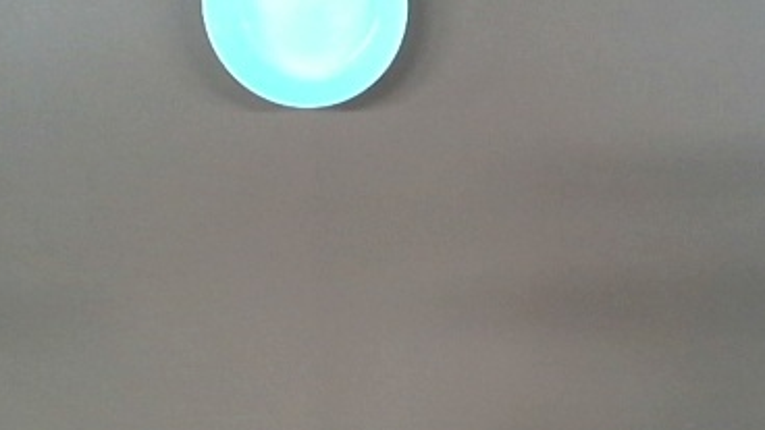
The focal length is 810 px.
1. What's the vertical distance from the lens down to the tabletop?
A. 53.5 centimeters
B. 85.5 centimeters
A.
